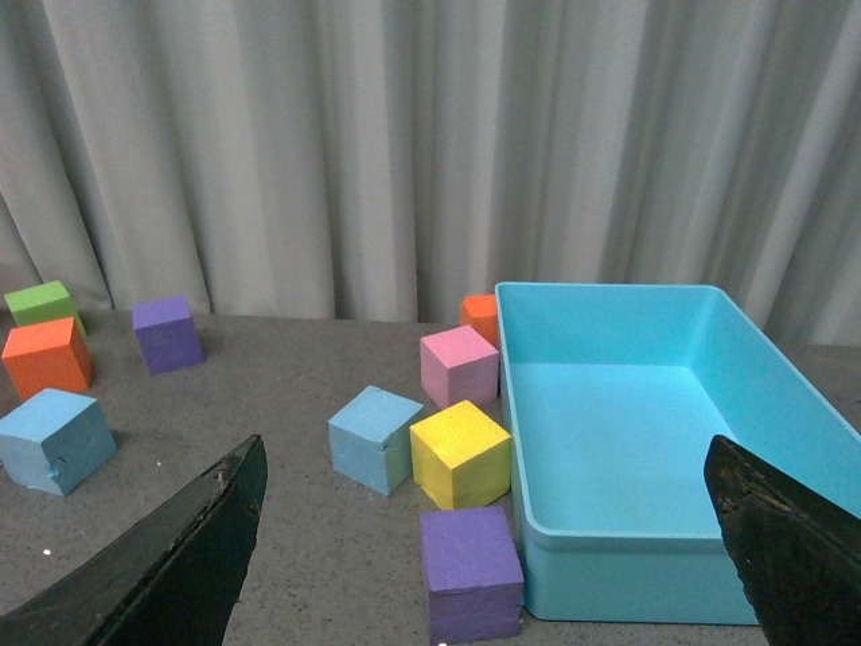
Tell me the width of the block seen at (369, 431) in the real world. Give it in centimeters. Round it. Edge to edge, the block seen at (369, 431) spans 7 cm.
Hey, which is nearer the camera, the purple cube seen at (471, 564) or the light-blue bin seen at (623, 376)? In the depth comparison of the purple cube seen at (471, 564) and the light-blue bin seen at (623, 376), the closer one is the purple cube.
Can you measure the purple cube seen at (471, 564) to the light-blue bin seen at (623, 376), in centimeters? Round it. Between the purple cube seen at (471, 564) and the light-blue bin seen at (623, 376), the distance is 35 cm.
